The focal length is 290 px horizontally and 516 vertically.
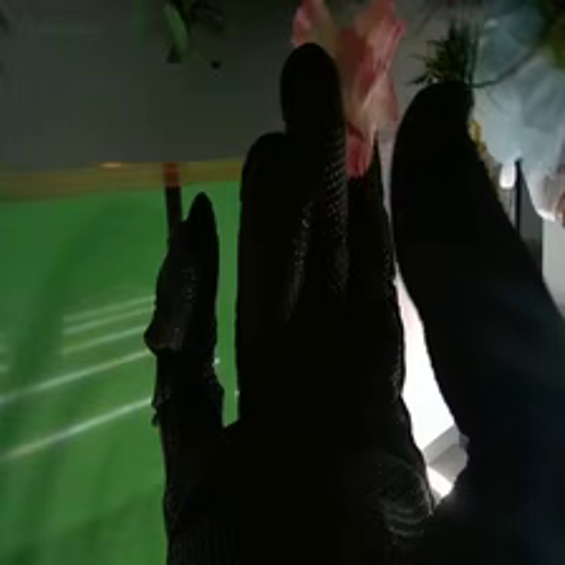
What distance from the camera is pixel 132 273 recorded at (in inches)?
45.96

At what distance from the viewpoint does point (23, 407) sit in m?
1.016

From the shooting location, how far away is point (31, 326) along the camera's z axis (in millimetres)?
1017

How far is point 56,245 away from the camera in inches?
40.98

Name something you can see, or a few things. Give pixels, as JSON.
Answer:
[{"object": "pink flower", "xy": [366, 76]}, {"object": "white flower", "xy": [510, 94]}]

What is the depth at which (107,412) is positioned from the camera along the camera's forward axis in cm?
114.6

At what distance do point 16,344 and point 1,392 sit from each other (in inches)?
3.94

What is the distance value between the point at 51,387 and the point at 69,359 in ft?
0.253

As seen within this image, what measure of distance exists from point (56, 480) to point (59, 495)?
3.5cm

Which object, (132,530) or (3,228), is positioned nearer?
(3,228)

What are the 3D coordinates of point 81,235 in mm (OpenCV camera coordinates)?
(-775, -96, 1076)

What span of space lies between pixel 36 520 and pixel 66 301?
467mm

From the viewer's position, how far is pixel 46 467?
41.63 inches

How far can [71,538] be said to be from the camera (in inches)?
43.41

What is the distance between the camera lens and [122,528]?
1.184 metres

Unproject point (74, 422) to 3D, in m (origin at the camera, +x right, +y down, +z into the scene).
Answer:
(-0.815, 0.309, 1.091)
